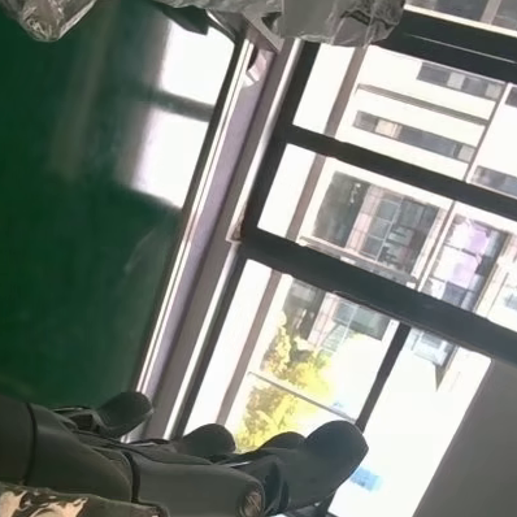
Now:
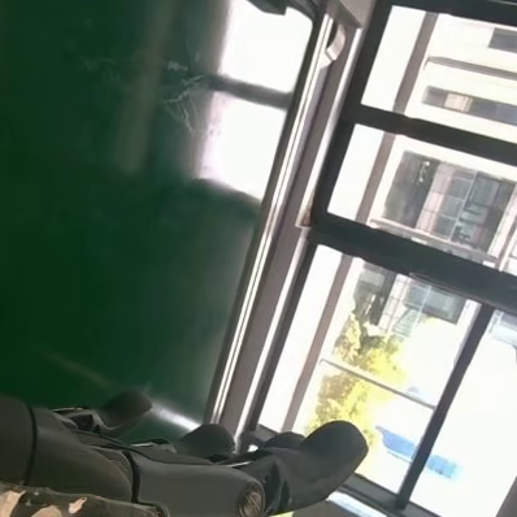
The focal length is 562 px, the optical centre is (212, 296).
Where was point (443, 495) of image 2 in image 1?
[364, 506]
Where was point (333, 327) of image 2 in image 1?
[261, 341]
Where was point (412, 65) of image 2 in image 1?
[343, 91]
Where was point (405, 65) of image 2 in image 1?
[338, 90]
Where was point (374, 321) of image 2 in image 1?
[304, 336]
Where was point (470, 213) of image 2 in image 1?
[397, 235]
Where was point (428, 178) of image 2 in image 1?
[358, 199]
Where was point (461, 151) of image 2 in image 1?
[386, 176]
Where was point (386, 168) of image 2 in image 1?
[316, 187]
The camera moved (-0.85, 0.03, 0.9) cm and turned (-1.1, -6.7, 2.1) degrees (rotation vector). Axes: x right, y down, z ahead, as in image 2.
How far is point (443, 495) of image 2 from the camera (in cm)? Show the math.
Same point in image 1: (364, 506)
Lens distortion: small
Without the rotation = (364, 506) rotated by (1.1, 6.7, -2.1) degrees = (444, 495)
Parallax in x = 444 − 443 = 1 px, too small to triangulate
Estimated depth ≈ 300.4 cm
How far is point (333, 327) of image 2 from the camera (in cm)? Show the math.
Same point in image 1: (261, 341)
Lens distortion: small
Without the rotation = (261, 341) rotated by (1.1, 6.7, -2.1) degrees = (330, 328)
Parallax in x = 330 − 333 = -3 px, too small to triangulate
Estimated depth ≈ 322.2 cm
